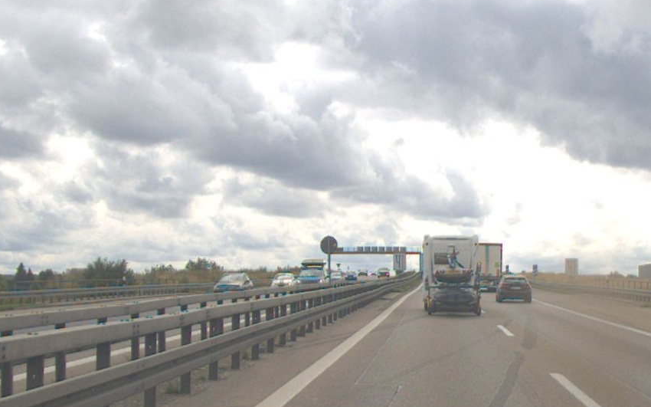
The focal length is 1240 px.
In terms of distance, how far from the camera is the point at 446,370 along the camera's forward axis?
1911cm

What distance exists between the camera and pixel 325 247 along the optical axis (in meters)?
54.2

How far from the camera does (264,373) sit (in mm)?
18704

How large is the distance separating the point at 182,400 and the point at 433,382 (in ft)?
13.3

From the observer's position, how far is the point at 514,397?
1501cm

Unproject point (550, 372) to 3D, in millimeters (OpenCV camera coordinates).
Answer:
(3437, 2467, 18680)

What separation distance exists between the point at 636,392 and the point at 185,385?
584 centimetres

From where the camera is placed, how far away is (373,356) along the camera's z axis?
74.0ft

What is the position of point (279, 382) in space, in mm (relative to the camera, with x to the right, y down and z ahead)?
(-641, 2381, 17304)

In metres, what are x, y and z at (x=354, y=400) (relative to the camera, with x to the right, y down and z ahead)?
(0.35, 2.23, 14.65)

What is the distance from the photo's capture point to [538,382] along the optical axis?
56.4 ft

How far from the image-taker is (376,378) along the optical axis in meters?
17.9

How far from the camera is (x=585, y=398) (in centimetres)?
1469

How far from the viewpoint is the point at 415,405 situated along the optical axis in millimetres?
14264
